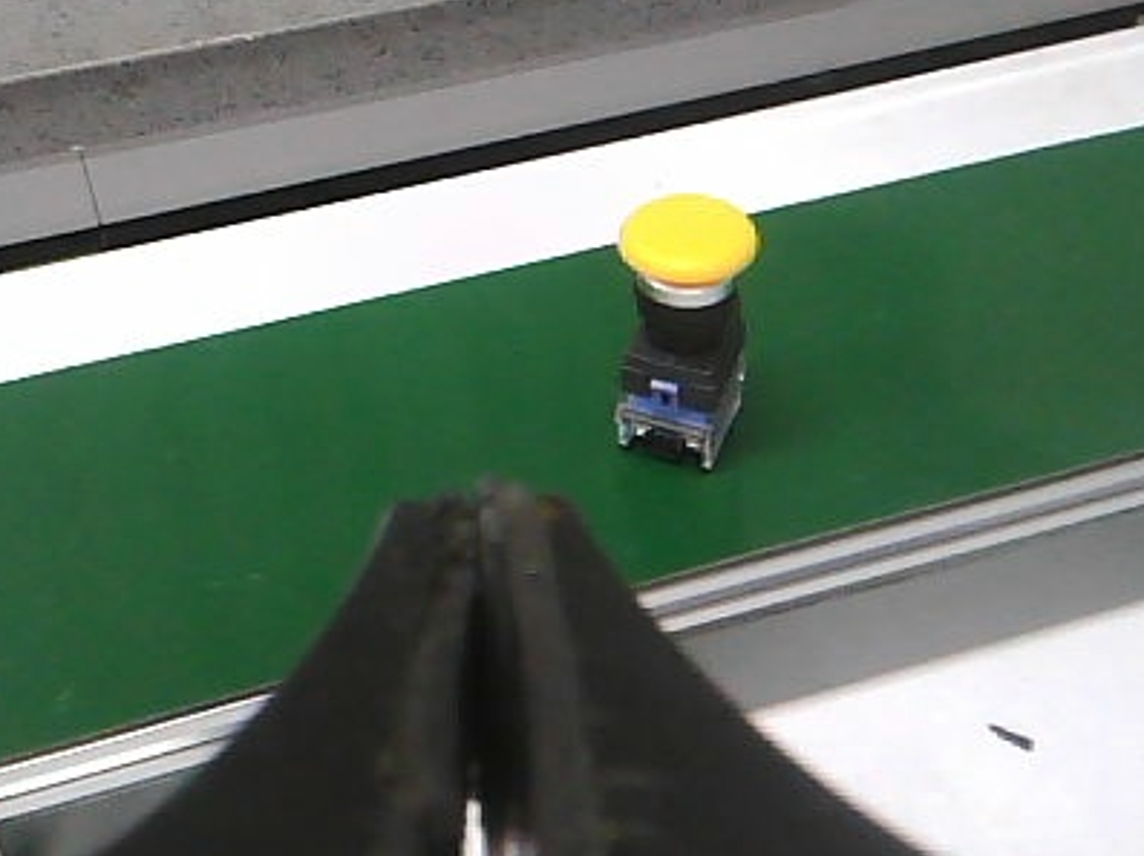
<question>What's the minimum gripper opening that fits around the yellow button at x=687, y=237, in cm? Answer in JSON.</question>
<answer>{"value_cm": 3.6}</answer>
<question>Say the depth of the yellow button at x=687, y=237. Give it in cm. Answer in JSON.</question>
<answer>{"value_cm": 38.3}</answer>
